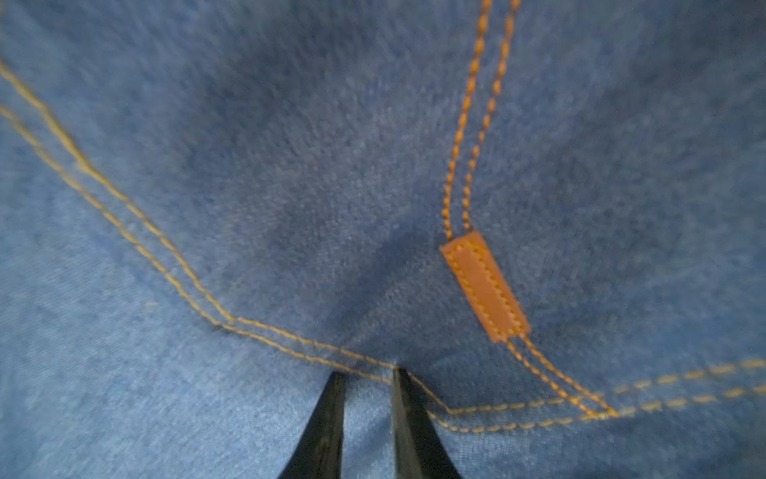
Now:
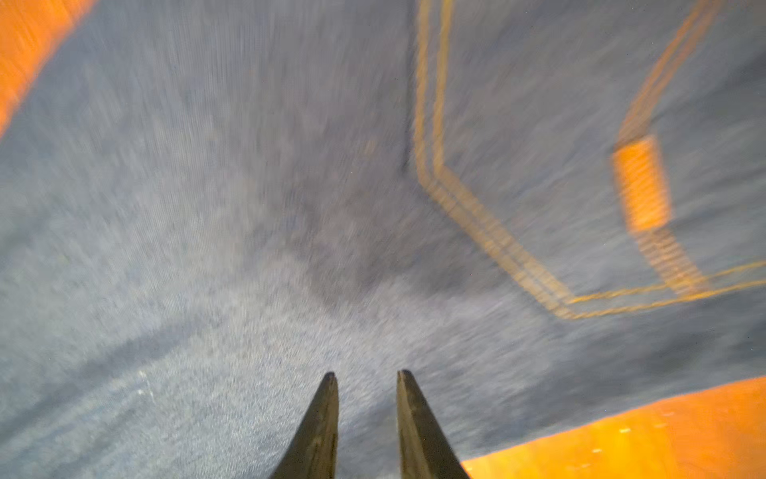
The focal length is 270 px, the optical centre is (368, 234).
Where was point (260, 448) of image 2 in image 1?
out of view
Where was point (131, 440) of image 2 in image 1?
out of view
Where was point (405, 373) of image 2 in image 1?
on the gripper
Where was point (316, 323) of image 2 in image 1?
hidden
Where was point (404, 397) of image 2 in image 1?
on the gripper
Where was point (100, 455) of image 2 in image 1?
out of view
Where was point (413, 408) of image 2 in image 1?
on the gripper
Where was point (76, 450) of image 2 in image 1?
out of view
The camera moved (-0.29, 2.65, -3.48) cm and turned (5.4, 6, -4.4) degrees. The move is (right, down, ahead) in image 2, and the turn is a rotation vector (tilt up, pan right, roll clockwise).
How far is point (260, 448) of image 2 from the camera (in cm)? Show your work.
In image 1: out of view, so can't triangulate
Depth ≈ 14.7 cm
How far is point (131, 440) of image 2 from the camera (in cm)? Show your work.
In image 1: out of view, so can't triangulate
Depth ≈ 14.9 cm
